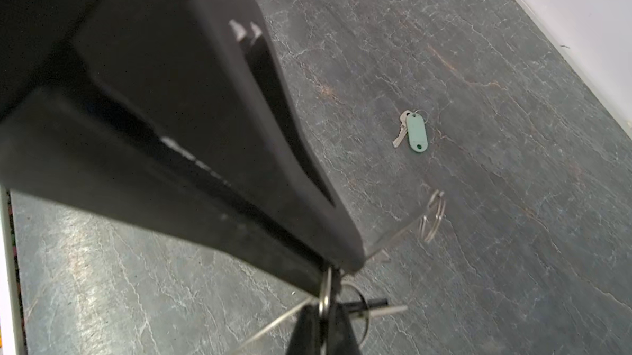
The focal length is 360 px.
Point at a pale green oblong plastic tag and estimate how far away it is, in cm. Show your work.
Pixel: (414, 123)
Opposite edges: (414, 112), (419, 152)
Size in the image = sqrt((419 - 414)**2 + (152 - 112)**2) = 40 px
Real size ~ 4.7 cm
Depth = focal length * real size / size in the image = 360 * 4.7 / 40 = 42.3 cm
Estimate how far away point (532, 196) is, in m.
0.421
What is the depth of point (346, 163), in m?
0.407
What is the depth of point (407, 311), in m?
0.348
